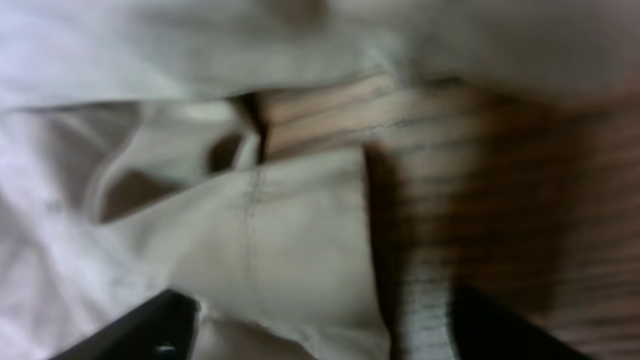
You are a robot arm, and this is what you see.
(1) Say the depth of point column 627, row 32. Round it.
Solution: Roughly 3in.
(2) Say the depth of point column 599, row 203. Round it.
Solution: Roughly 3in.
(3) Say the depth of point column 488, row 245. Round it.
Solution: Roughly 4in.
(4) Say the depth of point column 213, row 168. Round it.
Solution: Roughly 5in.
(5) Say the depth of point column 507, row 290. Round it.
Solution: Roughly 4in.
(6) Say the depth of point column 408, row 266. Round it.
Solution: Roughly 4in.
